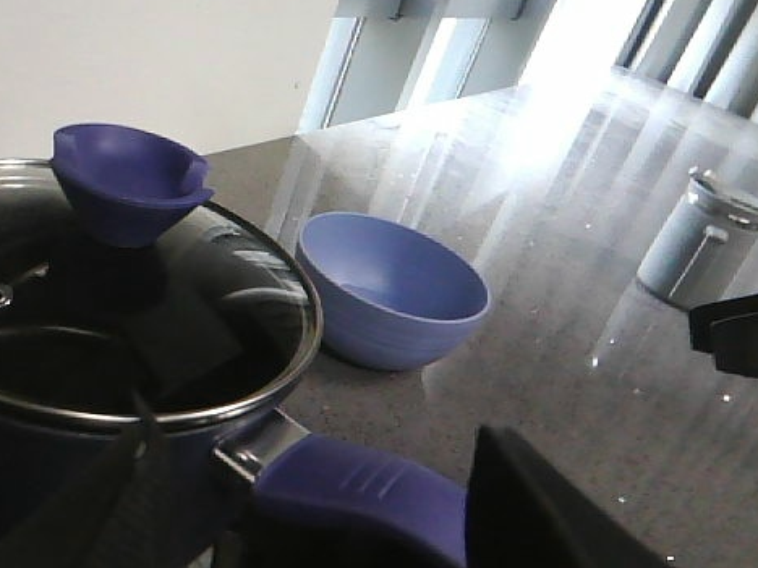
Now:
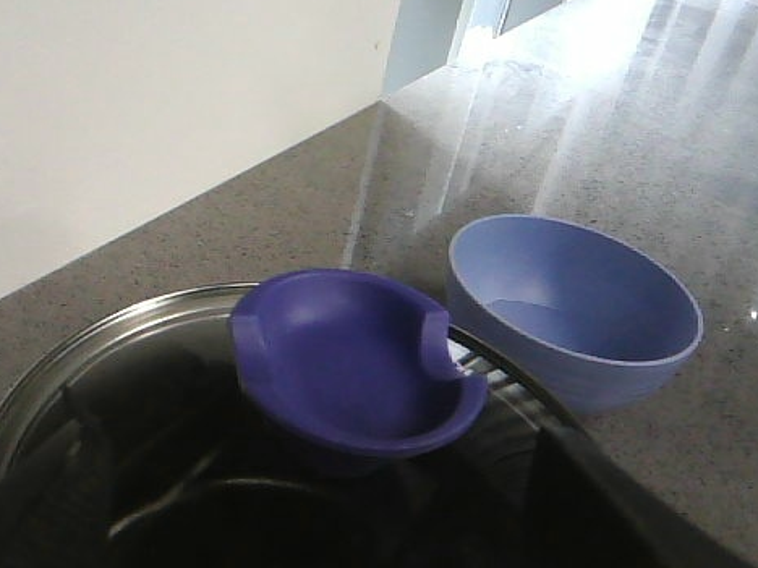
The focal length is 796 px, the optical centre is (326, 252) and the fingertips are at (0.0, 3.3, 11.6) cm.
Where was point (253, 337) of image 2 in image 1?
[69, 143]
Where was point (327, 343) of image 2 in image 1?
[125, 168]
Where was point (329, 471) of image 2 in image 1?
[100, 236]
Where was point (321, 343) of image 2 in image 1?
[118, 165]
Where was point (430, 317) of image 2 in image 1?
[194, 164]
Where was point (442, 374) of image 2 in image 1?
[184, 185]
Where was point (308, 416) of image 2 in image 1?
[93, 182]
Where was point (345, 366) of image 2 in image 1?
[130, 180]
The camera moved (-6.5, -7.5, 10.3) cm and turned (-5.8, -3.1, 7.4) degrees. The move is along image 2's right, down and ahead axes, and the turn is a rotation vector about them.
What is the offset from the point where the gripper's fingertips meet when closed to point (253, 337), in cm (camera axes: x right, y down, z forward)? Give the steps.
In image 1: (69, 143)
Lens distortion: small
Corrected for the turn = (69, 143) rotated by (5.8, 3.1, -7.4) degrees = (95, 94)
Parallax in y = 94 - 337 = -243 px
Pixels from centre = 94 - 252 = -158 px
Depth = (focal length × move down - pixels from centre × move ahead) / parallax = (796 × (-7.5) - (-158) × 10.3) / (-243) = (-5970 - (-1627.4)) / (-243) = -4342.6 / (-243) = 17.9 cm
Right of the camera = (x - centre x) × depth / focal length = (253 - 326) × 17.9 / 796 = -1.6 cm
Down from the camera = (y - centre y) × depth / focal length = (337 - 252) × 17.9 / 796 = 1.9 cm
Offset = (right, down, depth) - fingertips = (-1.6, 1.9, 17.9) - (0.0, 3.3, 11.6) = (-1.6, -1.4, 6.3) cm
Between the fingers? no
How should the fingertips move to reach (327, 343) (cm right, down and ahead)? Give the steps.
In image 1: (125, 168)
Lens distortion: small
Corrected for the turn = (125, 168) rotated by (5.8, 3.1, -7.4) degrees = (153, 111)
Parallax in y = 111 - 343 = -232 px
Pixels from centre = 111 - 252 = -141 px
Depth = (focal length × move down - pixels from centre × move ahead) / parallax = (796 × (-7.5) - (-141) × 10.3) / (-232) = (-5970 - (-1452.3)) / (-232) = -4517.7 / (-232) = 19.5 cm
Right of the camera = (x - centre x) × depth / focal length = (327 - 326) × 19.5 / 796 = 0.0 cm
Down from the camera = (y - centre y) × depth / focal length = (343 - 252) × 19.5 / 796 = 2.2 cm
Offset = (right, down, depth) - fingertips = (0.0, 2.2, 19.5) - (0.0, 3.3, 11.6) = (0.0, -1.1, 7.9) cm
Between the fingers? no
